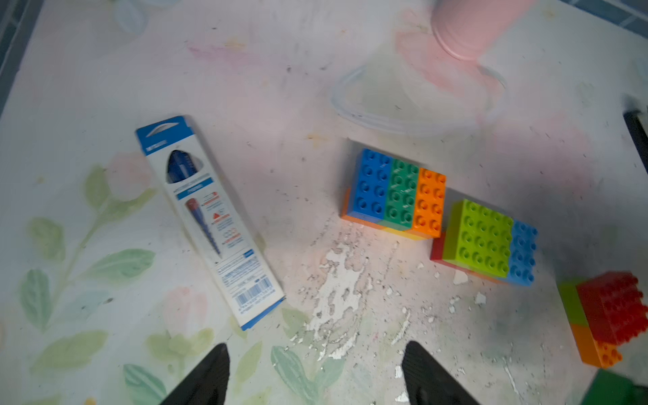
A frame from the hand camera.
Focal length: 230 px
From the camera's view, which side of the orange brick at (430, 191) faces away from the lime brick at (568, 291), left or right, so a sideways reach there won't hit the lime brick at (568, 291)?
left

To bring the lime brick at (568, 291) into the middle of the view after focusing on the orange brick at (430, 191), should I tell the operator to pan left or right?
right

Would the green brick at (478, 234) be in the half of this photo touching the neighbouring image if the neighbour went on the right?
yes

